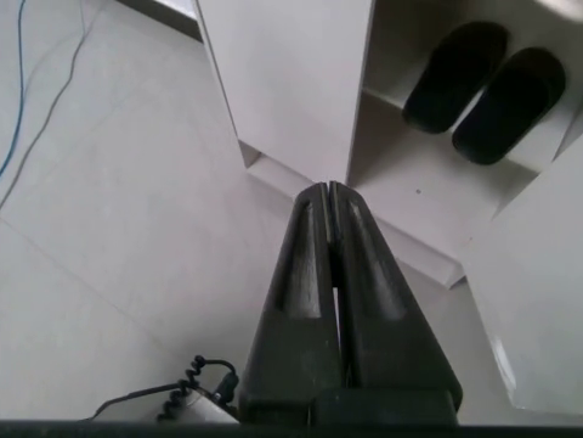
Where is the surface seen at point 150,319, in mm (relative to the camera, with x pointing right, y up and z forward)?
(-337, -238, 953)

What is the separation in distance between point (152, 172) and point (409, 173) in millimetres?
682

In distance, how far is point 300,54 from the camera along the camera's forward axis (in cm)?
52.6

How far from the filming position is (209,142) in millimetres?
1116

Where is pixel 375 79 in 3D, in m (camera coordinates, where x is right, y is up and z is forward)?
(0.143, 0.236, 0.667)

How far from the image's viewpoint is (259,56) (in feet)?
1.88

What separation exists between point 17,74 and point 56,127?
28.3cm

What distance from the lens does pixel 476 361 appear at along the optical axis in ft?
2.80

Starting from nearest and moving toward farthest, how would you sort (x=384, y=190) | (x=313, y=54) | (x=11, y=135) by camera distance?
1. (x=313, y=54)
2. (x=384, y=190)
3. (x=11, y=135)

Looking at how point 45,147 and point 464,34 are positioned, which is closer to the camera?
point 464,34

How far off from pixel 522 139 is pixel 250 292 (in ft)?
2.12

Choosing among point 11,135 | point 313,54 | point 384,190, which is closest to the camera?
point 313,54

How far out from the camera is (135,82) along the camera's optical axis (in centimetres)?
122.4

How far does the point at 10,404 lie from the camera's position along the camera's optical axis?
3.002ft

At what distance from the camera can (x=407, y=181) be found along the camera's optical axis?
85.5 centimetres

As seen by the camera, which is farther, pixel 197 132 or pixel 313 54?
pixel 197 132

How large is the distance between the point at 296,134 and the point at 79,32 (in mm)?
1065

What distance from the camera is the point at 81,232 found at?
1053 millimetres

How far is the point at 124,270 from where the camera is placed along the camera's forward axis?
1003 mm

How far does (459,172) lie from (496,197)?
0.300ft

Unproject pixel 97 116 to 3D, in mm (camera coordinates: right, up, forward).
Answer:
(-576, 307, 1189)

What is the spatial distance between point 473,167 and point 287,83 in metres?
0.48
